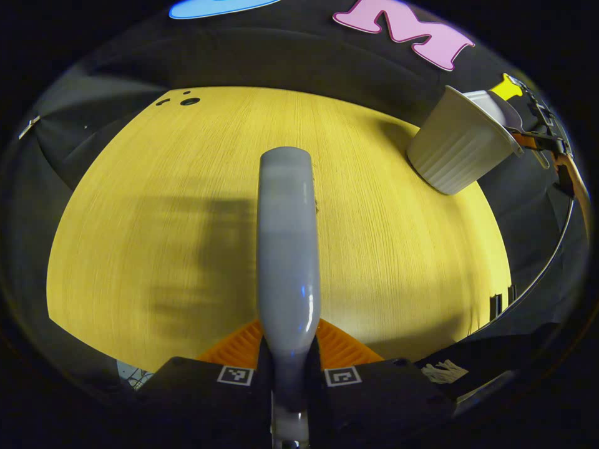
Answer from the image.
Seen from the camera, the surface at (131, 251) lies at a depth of 0.197 m.
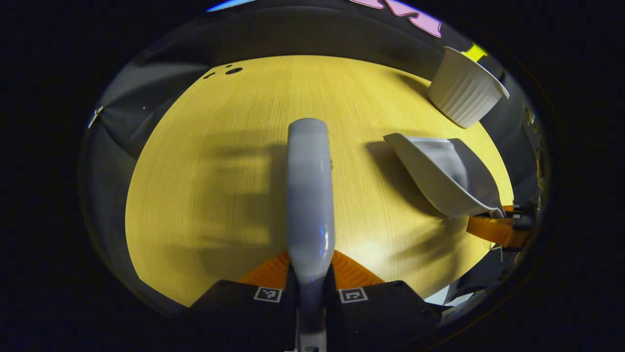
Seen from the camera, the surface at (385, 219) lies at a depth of 0.167 m.
